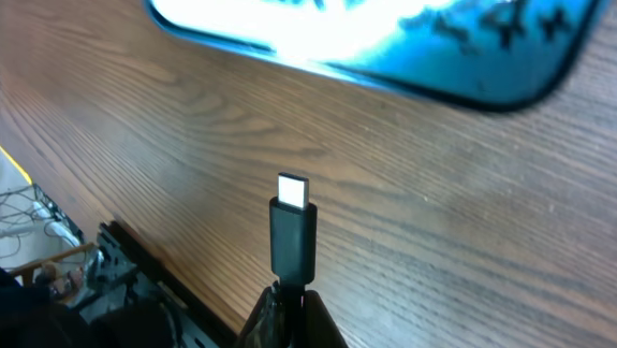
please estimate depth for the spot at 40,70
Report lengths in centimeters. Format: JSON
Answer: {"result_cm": 51.3}
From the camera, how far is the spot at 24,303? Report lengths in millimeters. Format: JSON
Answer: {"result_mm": 1688}
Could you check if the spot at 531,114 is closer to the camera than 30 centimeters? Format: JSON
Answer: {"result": true}
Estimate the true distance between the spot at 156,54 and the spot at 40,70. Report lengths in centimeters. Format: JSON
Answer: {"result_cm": 28.6}
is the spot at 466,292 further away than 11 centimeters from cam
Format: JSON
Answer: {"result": true}
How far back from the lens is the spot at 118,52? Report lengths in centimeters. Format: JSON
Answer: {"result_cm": 40.3}
